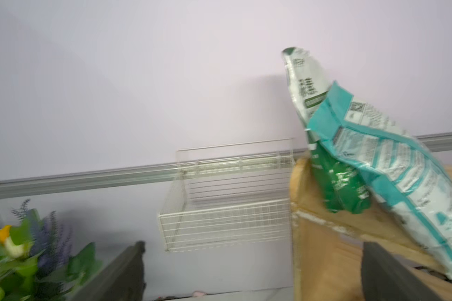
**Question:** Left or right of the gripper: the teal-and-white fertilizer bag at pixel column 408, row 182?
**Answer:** right

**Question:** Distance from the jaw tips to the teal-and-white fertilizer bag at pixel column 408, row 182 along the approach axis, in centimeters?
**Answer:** 12.1 cm

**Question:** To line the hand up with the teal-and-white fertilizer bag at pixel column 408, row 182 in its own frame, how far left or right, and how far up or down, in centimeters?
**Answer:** right: 15.4 cm, then down: 6.4 cm

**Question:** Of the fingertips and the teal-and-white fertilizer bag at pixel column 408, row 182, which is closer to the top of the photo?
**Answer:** the teal-and-white fertilizer bag at pixel column 408, row 182

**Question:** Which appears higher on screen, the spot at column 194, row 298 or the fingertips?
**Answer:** the fingertips

